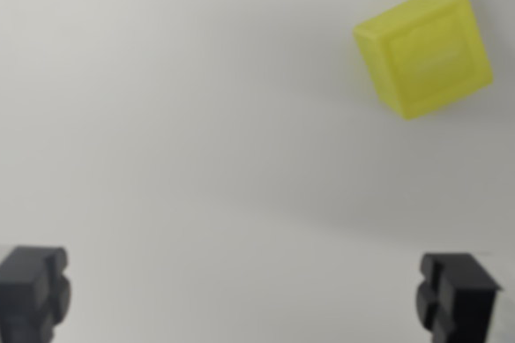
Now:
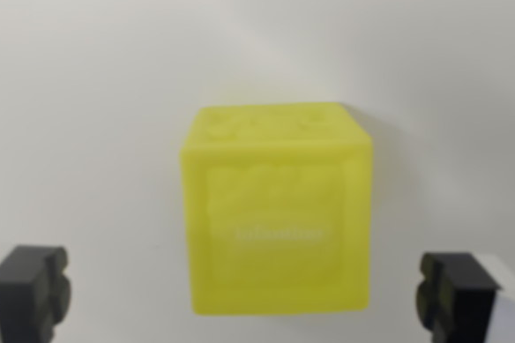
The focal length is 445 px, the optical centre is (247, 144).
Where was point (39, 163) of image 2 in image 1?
[275, 98]
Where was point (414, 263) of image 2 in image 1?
[510, 67]
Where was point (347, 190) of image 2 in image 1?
[462, 23]
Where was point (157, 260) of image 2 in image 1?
[356, 128]
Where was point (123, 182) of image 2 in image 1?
[323, 90]
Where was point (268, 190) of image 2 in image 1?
[423, 40]
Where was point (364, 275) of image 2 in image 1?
[487, 64]
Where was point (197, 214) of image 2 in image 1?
[391, 67]
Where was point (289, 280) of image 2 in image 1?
[449, 83]
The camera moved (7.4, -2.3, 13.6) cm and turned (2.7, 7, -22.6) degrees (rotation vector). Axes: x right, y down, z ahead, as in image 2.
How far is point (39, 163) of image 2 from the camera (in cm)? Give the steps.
In image 1: (275, 98)
Lens distortion: small
With the camera's turn undone = (275, 98) rotated by (-2.7, -7, 22.6) degrees = (233, 122)
Parallax in x = 233 - 39 = 194 px
Pixels from centre = 233 - 247 = -14 px
Depth = (focal length · move right - pixels from centre · move ahead) / parallax = (445 · 7.4 - (-14) · 13.6) / 194 = (3293 - (-190.4)) / 194 = 3483.4 / 194 = 18.0 cm
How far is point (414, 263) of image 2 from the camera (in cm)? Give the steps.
In image 1: (510, 67)
Lens distortion: small
With the camera's turn undone = (510, 67) rotated by (-2.7, -7, 22.6) degrees = (447, 182)
Parallax in y = 182 - 263 = -81 px
Pixels from centre = 182 - 144 = 38 px
Depth = (focal length · move down - pixels from centre · move ahead) / parallax = (445 · (-2.3) - 38 · 13.6) / (-81) = (-1023.5 - 516.8) / (-81) = -1540.3 / (-81) = 19.0 cm
